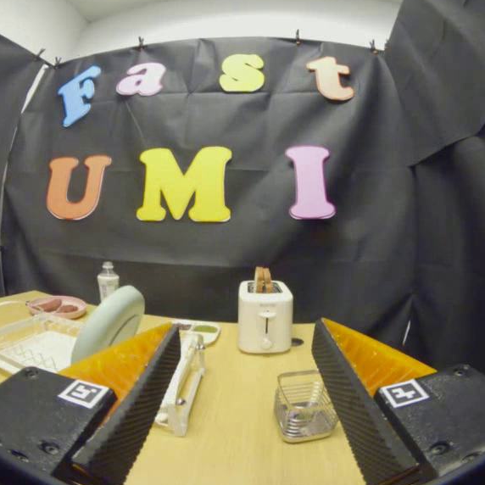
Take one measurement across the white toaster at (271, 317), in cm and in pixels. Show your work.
True size ≈ 12.0 cm
Endpoints: (238, 317), (292, 317)
Size in pixels = 292 - 238 = 54 px
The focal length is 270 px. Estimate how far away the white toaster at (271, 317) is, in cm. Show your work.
Depth = focal length × true size / size in pixels = 270 × 12.0 / 54 = 60.0 cm
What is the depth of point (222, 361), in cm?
51.1
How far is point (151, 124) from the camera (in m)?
0.977
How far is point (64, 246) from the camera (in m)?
0.900
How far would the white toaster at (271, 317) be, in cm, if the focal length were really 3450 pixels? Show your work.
Depth = focal length × true size / size in pixels = 3450 × 12.0 / 54 = 766.7 cm
